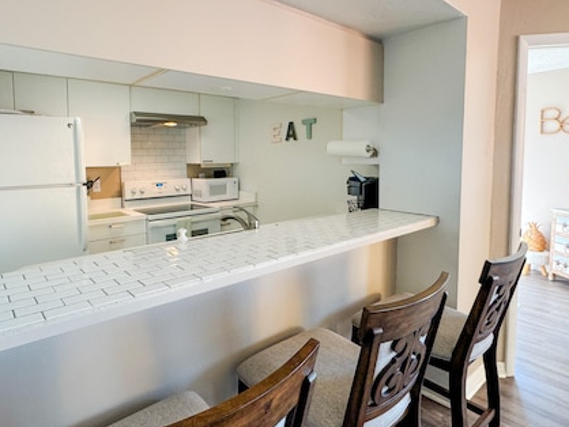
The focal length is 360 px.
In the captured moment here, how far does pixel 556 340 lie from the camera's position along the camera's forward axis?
310cm

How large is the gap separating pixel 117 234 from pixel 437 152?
2.35m

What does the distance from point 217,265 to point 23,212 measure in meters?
1.72

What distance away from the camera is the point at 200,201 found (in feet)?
12.0

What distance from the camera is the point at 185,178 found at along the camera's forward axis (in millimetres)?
3792

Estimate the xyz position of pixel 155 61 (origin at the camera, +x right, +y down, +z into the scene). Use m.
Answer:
(-0.45, -0.53, 1.18)

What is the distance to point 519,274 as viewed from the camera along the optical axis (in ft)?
5.45

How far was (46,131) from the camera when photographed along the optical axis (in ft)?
7.06

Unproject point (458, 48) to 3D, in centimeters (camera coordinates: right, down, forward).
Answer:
(85, -84, 191)

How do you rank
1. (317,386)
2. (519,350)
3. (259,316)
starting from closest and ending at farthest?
(317,386), (259,316), (519,350)

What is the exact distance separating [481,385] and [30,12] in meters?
2.89

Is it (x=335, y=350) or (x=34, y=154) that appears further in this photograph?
(x=34, y=154)

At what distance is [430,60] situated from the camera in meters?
2.00

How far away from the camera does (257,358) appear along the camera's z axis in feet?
4.79

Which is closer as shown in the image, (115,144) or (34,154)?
(34,154)

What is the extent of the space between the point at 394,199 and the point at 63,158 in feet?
7.04

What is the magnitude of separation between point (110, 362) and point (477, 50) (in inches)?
86.8

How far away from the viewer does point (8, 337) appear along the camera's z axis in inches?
27.4

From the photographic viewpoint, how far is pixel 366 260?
2.14 metres

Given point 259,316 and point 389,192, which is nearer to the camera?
point 259,316

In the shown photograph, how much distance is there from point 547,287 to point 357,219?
10.6 feet

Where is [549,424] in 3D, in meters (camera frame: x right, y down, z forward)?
(1.30, 1.05, 2.14)

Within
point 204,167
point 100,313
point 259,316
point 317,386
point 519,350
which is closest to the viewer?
point 100,313
